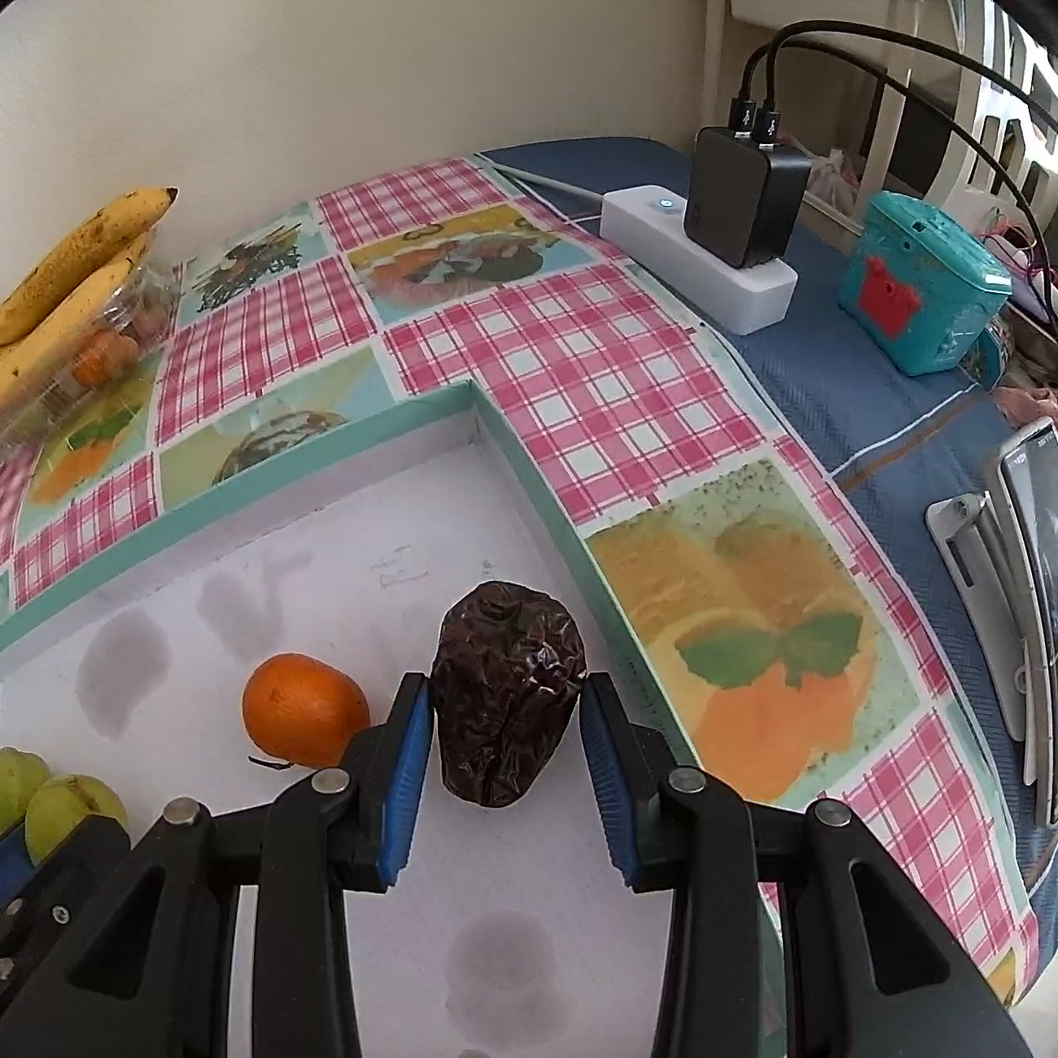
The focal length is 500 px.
Judging by the image, how wide do you think the wrinkled dark brown date-like fruit is? Use cm. Answer in JSON.

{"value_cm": 3.5}

dist the small orange citrus at (305,710) to the wrinkled dark brown date-like fruit at (508,701)? Use cm. Answer in JSON.

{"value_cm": 5.1}

